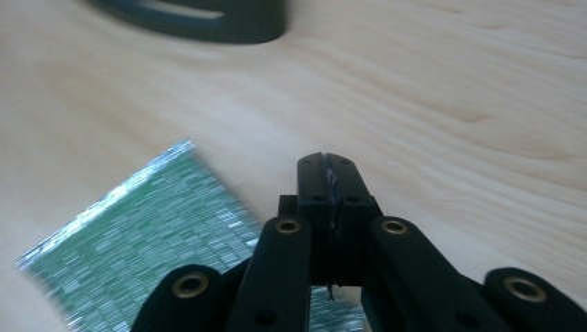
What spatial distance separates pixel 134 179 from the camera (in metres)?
0.169

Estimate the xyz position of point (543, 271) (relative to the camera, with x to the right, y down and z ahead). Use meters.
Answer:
(0.127, 0.054, 0.152)

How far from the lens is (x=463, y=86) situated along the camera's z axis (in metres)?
0.208

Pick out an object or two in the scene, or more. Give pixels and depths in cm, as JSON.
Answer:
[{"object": "packet", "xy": [140, 242], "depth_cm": 15.2}]

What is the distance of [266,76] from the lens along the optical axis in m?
0.207

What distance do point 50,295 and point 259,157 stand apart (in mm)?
121

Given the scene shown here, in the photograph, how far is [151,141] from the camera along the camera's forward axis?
0.593 ft

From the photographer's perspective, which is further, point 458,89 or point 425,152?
point 458,89

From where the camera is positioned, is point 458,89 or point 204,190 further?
point 458,89

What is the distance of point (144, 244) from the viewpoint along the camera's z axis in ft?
0.498

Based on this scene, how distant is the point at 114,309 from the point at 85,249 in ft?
0.114

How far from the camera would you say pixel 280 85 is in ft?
0.670

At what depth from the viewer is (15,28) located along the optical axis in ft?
0.732

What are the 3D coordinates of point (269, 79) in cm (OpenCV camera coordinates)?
(-1.6, -5.9, 20.6)

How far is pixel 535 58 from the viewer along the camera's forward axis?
22.3 cm

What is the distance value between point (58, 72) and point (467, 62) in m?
0.289

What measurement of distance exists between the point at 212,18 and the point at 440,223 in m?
0.195
